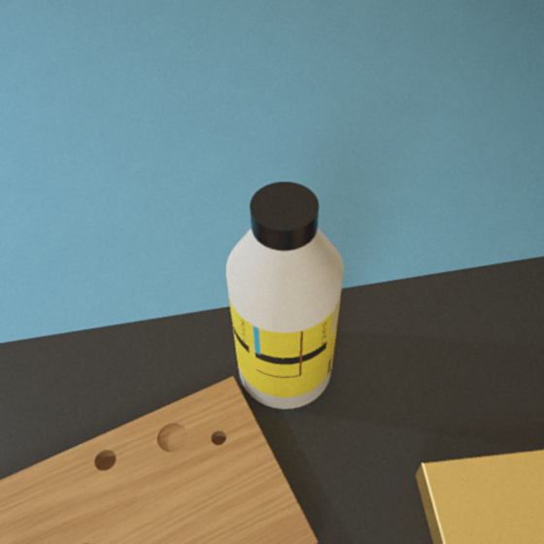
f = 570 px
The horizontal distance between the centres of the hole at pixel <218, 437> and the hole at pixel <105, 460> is 6.2 cm.
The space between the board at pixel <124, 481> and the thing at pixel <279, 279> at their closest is 0.5 cm.
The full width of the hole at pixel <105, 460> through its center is 1.2 cm.
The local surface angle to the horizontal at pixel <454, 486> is 0°.
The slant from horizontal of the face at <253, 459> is 0°.
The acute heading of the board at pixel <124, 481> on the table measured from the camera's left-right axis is 26°.
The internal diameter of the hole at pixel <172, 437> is 1.7 cm.
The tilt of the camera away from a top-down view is 39°.
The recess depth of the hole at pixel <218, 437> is 0.8 cm.
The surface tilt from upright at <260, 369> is 0°.
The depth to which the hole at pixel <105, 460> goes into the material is 0.9 cm.
